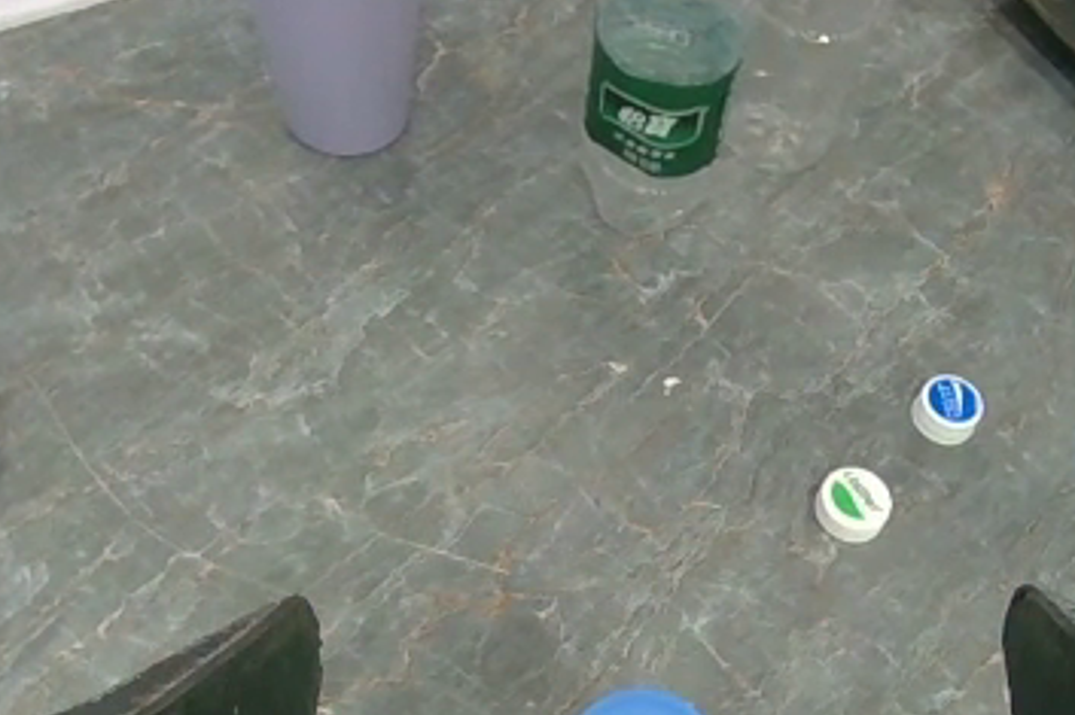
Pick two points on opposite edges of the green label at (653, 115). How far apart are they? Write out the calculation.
Actual size ≈ 6.0 cm
Edge pixels: (588, 104), (720, 128)
Apparent size = sqrt((720 - 588)^2 + (128 - 104)^2) = 134 px
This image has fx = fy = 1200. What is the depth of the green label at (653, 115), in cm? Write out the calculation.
Distance = focal length * actual size / apparent size = 1200 * 6.0 / 134 = 53.7 cm
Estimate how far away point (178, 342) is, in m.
0.524
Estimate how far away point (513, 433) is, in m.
0.525
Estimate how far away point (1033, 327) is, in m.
0.602
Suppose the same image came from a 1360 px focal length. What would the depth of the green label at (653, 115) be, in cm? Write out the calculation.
Distance = focal length * actual size / apparent size = 1360 * 6.0 / 134 = 60.9 cm
